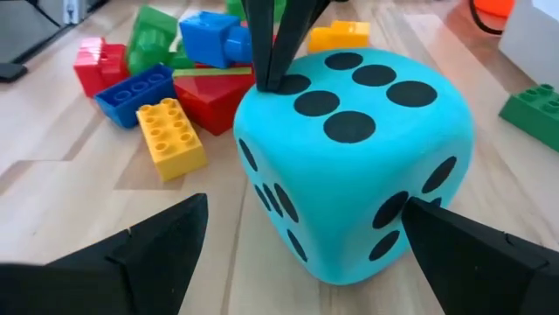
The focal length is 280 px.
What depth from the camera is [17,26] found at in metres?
0.389

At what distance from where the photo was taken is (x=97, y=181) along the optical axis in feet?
0.636

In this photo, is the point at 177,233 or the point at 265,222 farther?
the point at 265,222

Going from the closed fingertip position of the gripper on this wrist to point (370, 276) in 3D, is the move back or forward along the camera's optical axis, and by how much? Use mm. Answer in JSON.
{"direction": "forward", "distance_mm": 34}

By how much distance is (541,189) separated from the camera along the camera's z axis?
17.6 centimetres

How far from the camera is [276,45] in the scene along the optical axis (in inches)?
4.39

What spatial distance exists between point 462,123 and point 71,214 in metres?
0.212

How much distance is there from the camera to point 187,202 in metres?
0.097

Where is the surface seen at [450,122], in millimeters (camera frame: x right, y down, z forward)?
(56, -12, 93)

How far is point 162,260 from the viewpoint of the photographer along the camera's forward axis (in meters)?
0.074

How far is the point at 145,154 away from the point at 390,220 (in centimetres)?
17.7

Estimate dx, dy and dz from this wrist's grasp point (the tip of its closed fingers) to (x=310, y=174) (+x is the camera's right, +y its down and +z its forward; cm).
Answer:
(-0.1, -1.4, -2.1)

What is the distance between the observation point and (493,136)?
0.211 metres

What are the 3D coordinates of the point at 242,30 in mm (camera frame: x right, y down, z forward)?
(-29, -97, 216)

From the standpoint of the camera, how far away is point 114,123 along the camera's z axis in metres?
0.237

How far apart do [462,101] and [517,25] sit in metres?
0.258

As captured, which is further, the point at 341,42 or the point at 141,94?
the point at 341,42

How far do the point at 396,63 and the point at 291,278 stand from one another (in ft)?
0.368

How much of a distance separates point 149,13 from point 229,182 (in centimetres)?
16.9

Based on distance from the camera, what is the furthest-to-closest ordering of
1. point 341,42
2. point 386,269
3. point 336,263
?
point 341,42 → point 386,269 → point 336,263

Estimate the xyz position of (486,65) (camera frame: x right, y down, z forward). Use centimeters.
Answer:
(20.6, -9.3, 28.2)

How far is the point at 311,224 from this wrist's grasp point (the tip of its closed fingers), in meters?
0.015

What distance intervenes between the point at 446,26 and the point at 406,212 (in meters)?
0.345

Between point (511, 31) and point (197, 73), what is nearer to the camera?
point (197, 73)

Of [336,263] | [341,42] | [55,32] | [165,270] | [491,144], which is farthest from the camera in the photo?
[55,32]

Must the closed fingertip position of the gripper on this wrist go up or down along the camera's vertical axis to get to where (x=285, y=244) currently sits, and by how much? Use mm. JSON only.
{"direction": "down", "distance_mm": 29}

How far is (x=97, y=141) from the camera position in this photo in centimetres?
22.3
